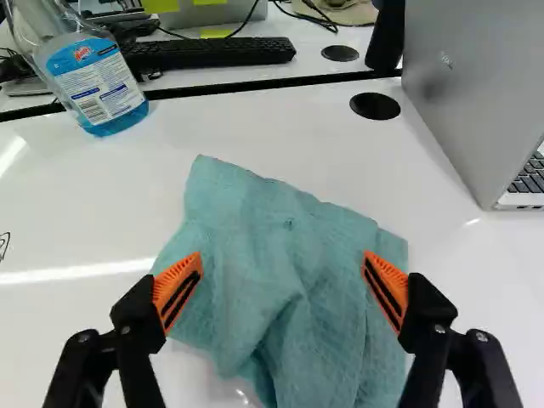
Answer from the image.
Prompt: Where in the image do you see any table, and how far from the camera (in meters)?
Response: column 255, row 128, 0.333 meters

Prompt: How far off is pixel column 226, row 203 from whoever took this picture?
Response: 0.205 meters

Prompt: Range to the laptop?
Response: 0.209 meters

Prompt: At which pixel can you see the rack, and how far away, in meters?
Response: not in view

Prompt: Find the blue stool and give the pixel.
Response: not found

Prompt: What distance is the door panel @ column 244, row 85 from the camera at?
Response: not in the image

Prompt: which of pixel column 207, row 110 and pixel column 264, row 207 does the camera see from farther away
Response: pixel column 207, row 110

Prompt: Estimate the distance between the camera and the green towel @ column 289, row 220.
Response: 0.193 meters

